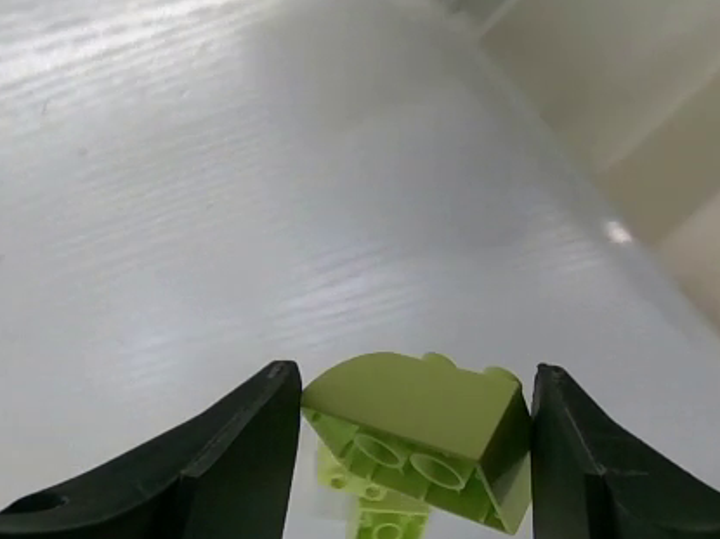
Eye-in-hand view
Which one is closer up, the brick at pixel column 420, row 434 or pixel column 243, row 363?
brick at pixel column 420, row 434
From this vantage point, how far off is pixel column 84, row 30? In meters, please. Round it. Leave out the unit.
0.23
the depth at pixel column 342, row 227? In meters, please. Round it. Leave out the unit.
0.26
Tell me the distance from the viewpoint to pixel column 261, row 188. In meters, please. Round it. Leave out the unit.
0.26
